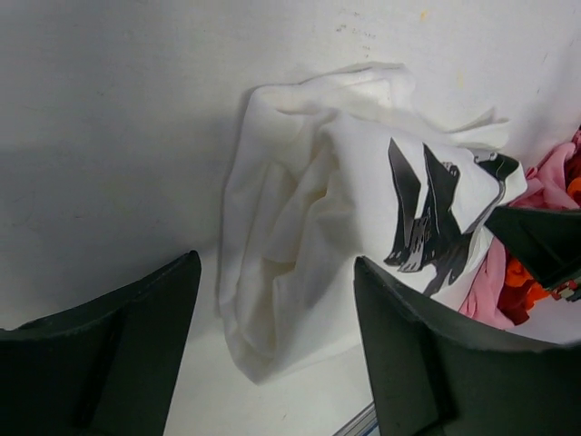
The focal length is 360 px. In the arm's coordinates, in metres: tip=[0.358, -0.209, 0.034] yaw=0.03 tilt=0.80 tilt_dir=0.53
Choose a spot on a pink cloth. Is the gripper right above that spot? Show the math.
Pink cloth: pixel (546, 193)
Where the gripper would land: (275, 262)
Offset right in the picture ≈ 0.424 m
Offset up in the picture ≈ -0.100 m, after correcting for the viewing angle (in raw pixels, the point is above the landing spot)
Picture right, in the arm's axes = (cos(yaw), sin(yaw)) = (cos(0.03), sin(0.03)) = (1.000, 0.030)
Picture up, in the arm's axes = (-sin(yaw), cos(yaw)) = (-0.030, 1.000)
Move = offset right · picture right + offset up · picture up = 0.424 · (1.000, 0.030) + (-0.100) · (-0.030, 1.000) = (0.427, -0.087) m
Goal = tip + move = (0.358, -0.209) + (0.427, -0.087) = (0.785, -0.296) m
Distance to move = √(0.427² + (-0.087)²) = 0.436 m
Lined up (within 0.02 m)? 0.436 ≥ 0.02, so no
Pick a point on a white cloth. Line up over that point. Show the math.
White cloth: pixel (311, 195)
Where the gripper would land: (275, 262)
Offset right in the picture ≈ 0.020 m
Offset up in the picture ≈ 0.025 m
Picture right, in the arm's axes = (cos(yaw), sin(yaw)) = (cos(0.03), sin(0.03)) = (1.000, 0.030)
Picture up, in the arm's axes = (-sin(yaw), cos(yaw)) = (-0.030, 1.000)
Move = offset right · picture right + offset up · picture up = 0.020 · (1.000, 0.030) + 0.025 · (-0.030, 1.000) = (0.019, 0.026) m
Goal = tip + move = (0.358, -0.209) + (0.019, 0.026) = (0.377, -0.183) m
Distance to move = √(0.019² + 0.026²) = 0.032 m
Lined up to begin with (within 0.02 m)? 0.032 ≥ 0.02, so no
